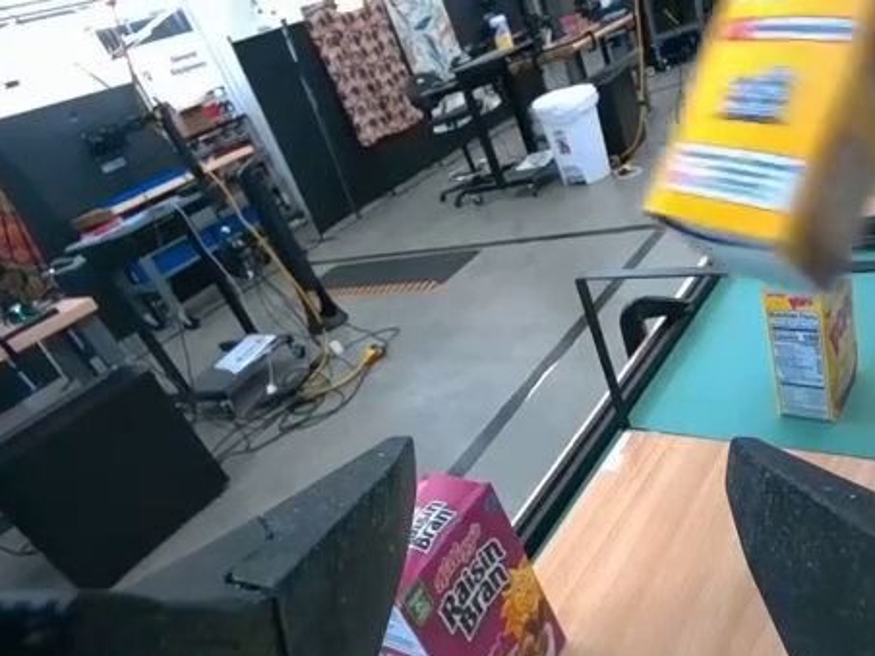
1. what depth is the white bin at
Round it.
4.2 m
2. The white bin — real length? Round it.
0.6 m
3. Would you mind estimating how wide the white bin is? Round it.
0.4 m
